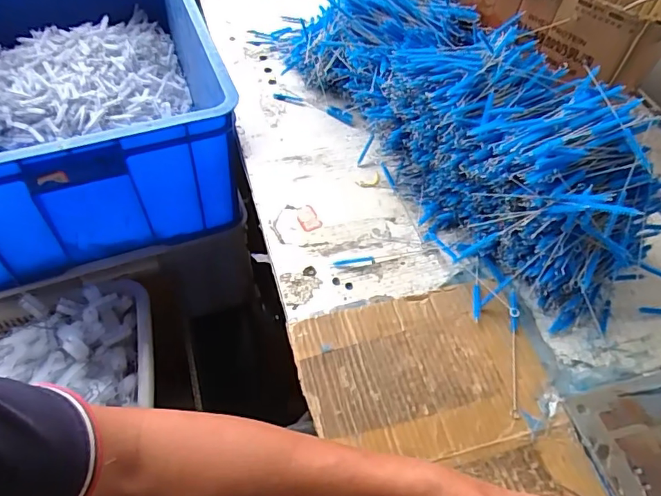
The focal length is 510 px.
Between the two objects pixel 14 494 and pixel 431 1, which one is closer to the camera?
pixel 14 494

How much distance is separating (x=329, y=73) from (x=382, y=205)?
0.203 meters

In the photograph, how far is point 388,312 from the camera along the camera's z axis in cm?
52.7

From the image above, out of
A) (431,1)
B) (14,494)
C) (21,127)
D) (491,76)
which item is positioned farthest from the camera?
(21,127)

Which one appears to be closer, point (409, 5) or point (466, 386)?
point (466, 386)

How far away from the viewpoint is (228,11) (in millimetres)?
893

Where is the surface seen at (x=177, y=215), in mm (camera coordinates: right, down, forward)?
(-227, -49, 748)

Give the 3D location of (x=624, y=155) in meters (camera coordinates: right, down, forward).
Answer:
(0.277, -0.089, 0.496)

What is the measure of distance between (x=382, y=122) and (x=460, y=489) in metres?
0.388

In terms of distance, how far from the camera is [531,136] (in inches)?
19.19

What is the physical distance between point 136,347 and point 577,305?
572mm

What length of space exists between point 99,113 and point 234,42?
278 mm

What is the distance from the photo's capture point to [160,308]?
0.829 meters

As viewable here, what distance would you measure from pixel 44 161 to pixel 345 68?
1.269 feet

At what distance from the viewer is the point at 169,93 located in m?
0.945

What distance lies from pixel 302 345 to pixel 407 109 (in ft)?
0.937

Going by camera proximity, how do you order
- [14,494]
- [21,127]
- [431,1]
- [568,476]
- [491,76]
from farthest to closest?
[21,127]
[431,1]
[491,76]
[568,476]
[14,494]

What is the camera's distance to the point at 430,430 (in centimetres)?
46.2

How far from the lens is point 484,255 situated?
56.9 cm

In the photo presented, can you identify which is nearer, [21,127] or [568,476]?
[568,476]

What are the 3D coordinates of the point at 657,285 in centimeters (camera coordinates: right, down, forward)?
(34.9, 3.8, 57.3)

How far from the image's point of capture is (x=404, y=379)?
48.8cm

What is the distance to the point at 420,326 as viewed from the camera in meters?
0.519
